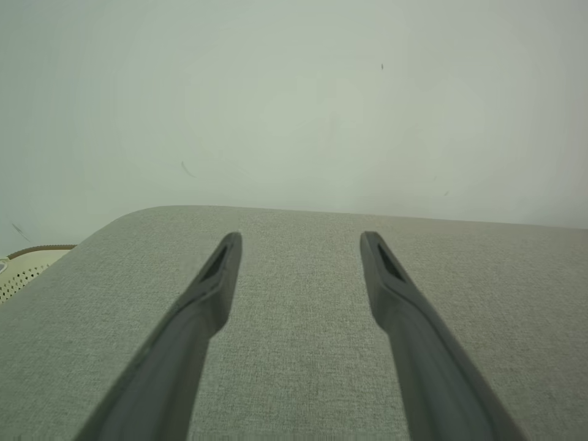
Pixel (287, 260) sits 0.339 metres from the camera.
Weighing pixel (254, 139) against pixel (535, 226) for camera distance, the nearer is pixel (535, 226).
Measured from the camera, pixel (480, 199) is 0.637 metres away.
Pixel (544, 344) has a depth from the camera of 0.242 metres.
The distance between the lens and pixel (204, 417) is 0.192 metres.
The segment joining pixel (255, 306) and pixel (254, 139) has a length of 0.407 metres.
